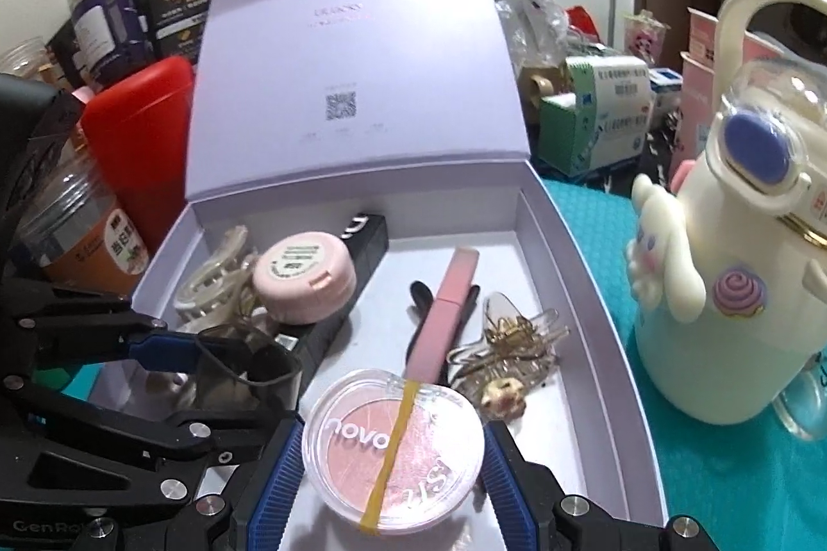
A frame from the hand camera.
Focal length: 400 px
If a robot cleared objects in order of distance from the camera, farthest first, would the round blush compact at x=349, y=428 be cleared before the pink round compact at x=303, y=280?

no

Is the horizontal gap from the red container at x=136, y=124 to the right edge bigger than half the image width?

yes

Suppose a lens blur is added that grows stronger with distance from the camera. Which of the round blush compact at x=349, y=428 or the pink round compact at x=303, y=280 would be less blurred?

the round blush compact

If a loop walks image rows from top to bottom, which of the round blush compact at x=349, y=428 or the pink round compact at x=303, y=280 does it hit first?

the pink round compact

